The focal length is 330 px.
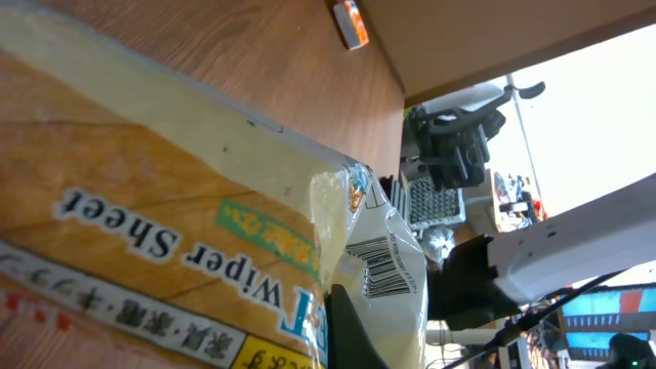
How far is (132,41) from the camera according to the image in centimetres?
23.1

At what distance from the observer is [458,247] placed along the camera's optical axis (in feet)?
1.350

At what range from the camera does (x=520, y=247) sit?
1.110ft

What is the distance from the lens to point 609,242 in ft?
0.926

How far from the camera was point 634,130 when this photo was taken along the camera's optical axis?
1998mm

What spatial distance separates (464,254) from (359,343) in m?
0.369

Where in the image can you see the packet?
(154, 214)

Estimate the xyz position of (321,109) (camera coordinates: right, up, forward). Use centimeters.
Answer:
(-1.0, 9.8, 43.0)

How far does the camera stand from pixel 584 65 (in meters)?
2.045

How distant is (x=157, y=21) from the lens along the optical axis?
0.252m

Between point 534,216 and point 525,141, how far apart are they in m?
0.529

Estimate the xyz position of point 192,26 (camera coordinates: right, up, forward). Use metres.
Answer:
(-0.116, 0.135, 0.280)

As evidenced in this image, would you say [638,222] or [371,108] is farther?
[371,108]

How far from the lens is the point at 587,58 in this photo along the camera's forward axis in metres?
2.028

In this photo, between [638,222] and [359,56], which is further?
[359,56]

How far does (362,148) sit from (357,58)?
0.170m

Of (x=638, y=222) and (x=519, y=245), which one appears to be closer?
(x=638, y=222)

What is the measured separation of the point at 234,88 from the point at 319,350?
0.285m
